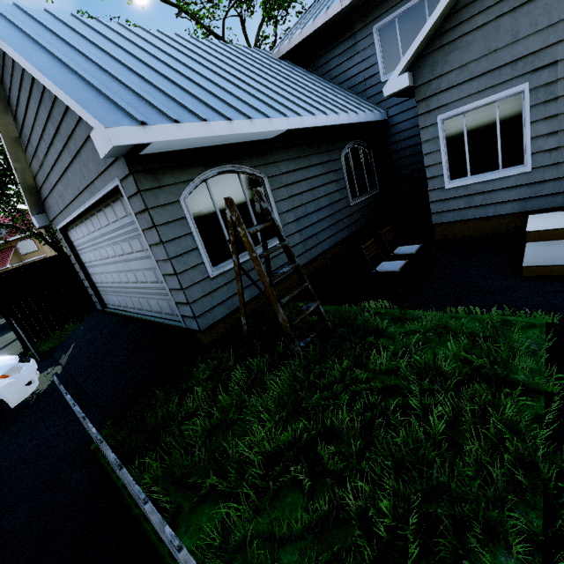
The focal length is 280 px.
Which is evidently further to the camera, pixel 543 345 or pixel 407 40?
pixel 407 40

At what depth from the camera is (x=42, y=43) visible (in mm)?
4180

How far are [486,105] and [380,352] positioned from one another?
16.2 ft

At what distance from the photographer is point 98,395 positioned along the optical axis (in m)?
4.64

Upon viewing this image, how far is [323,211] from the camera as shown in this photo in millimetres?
7035

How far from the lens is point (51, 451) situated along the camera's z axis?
12.3 feet

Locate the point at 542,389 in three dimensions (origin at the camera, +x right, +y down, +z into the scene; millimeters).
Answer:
(2191, 908, 2373)

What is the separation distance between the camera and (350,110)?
7.30m

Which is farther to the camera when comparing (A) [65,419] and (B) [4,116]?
(B) [4,116]

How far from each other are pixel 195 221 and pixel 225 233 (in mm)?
572

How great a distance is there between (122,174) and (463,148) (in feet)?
19.9

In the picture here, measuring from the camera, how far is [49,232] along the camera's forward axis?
842cm

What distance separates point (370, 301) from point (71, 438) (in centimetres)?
468

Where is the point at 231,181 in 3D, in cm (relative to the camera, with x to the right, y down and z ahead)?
(-91, -181, 507)

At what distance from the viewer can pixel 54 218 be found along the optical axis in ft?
24.6

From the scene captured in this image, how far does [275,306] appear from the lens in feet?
11.5

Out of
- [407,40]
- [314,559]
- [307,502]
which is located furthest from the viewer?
[407,40]

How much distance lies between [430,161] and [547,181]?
1.97m

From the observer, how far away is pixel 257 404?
3.18m

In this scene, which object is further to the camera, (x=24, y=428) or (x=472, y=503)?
(x=24, y=428)

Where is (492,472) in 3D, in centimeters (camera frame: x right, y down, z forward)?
(133, 121, 179)

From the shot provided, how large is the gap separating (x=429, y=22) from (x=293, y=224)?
412 centimetres

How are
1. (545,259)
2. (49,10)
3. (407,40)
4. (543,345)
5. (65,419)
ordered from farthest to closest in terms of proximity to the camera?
1. (407,40)
2. (49,10)
3. (65,419)
4. (545,259)
5. (543,345)
